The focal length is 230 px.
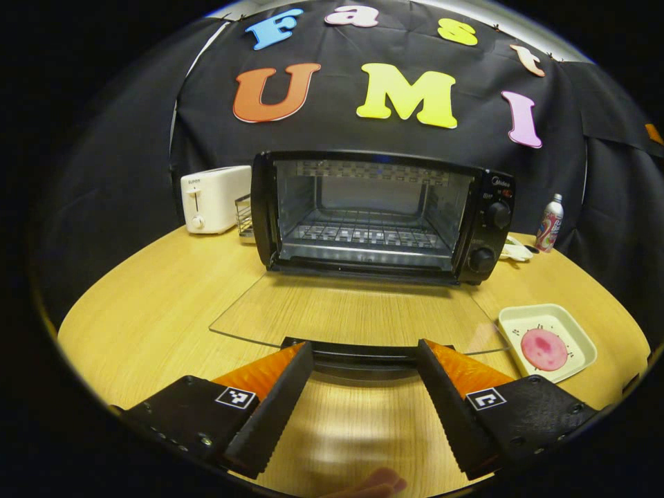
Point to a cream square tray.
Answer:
[575,332]

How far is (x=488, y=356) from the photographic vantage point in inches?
6.28

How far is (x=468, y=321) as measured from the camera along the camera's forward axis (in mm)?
213

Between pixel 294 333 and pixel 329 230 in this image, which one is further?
pixel 329 230

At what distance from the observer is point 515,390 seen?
0.155 feet

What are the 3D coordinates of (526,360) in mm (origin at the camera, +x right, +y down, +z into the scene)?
(203, 140, 139)

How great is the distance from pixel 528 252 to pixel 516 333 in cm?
28.6

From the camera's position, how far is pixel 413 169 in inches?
9.03

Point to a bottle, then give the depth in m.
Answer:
(550, 223), 0.346 m

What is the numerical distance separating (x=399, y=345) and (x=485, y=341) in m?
0.102

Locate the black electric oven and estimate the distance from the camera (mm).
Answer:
(382,215), 459 mm

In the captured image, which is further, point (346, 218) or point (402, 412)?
point (346, 218)

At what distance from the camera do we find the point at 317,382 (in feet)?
0.529

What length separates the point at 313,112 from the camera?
0.570 metres

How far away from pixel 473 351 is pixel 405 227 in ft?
0.942

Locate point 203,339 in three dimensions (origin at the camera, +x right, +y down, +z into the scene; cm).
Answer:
(-14.9, 11.0, 19.6)

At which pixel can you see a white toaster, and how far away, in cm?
[208,199], 40.7 cm

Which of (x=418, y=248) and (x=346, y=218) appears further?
(x=346, y=218)

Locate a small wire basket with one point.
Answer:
[245, 216]

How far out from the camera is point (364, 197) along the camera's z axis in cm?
47.4

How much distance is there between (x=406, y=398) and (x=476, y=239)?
0.720ft

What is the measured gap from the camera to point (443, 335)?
20.0 cm
